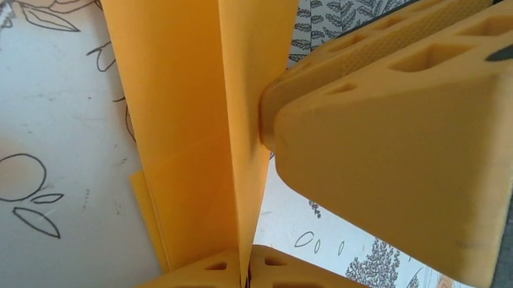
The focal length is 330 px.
Prompt: Is the pointing axis of your fingers within 40 mm of the orange-yellow paper sheet seen at (200, 10)?
A) Yes
B) No
Response: B

Prompt: Along the approach direction, how far must the gripper still advance to reach the orange-yellow paper sheet seen at (200, 10)?
Response: 10 mm

